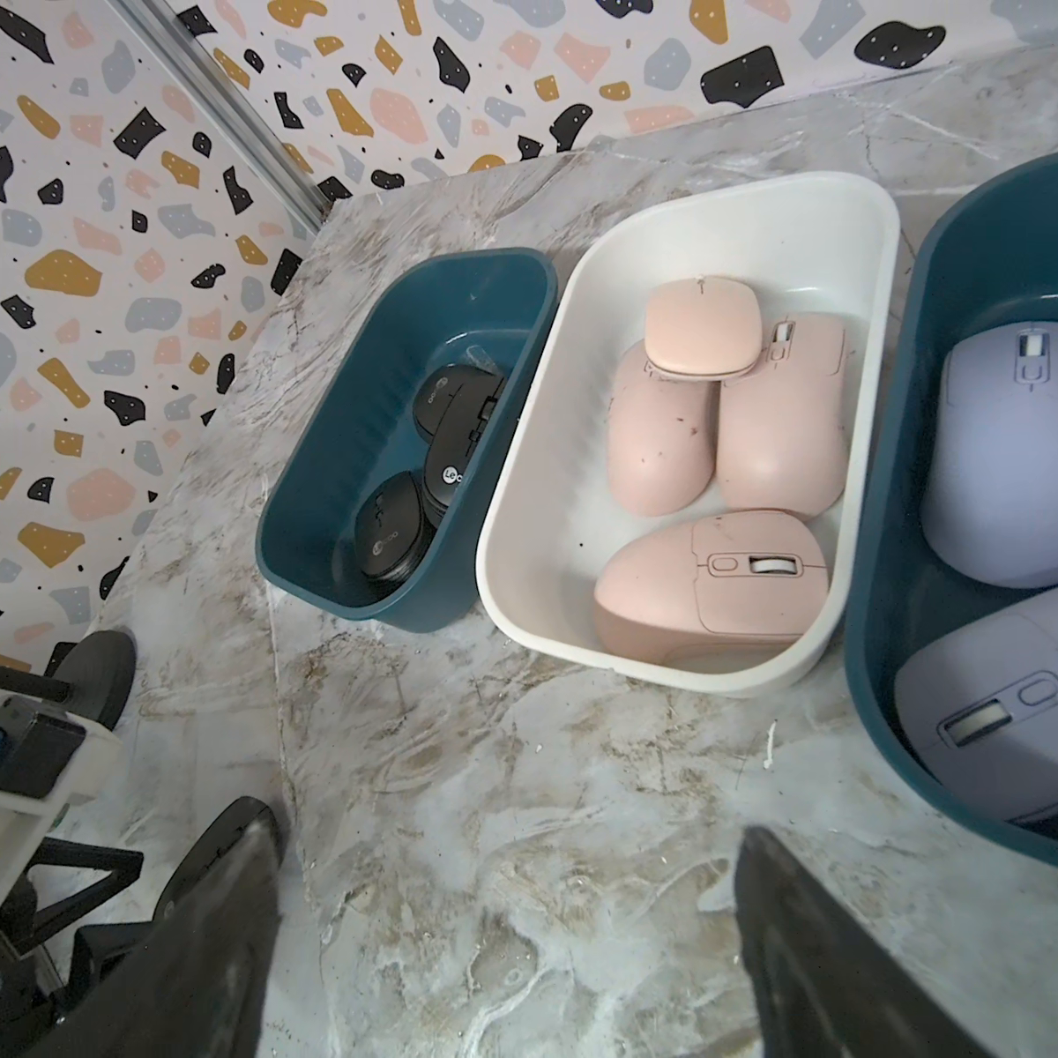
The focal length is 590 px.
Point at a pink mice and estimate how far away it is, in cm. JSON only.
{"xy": [718, 585], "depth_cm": 25.5}
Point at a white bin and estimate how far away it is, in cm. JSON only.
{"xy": [800, 236], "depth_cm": 30.9}
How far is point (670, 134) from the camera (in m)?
0.453
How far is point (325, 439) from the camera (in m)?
0.419
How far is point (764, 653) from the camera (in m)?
0.254
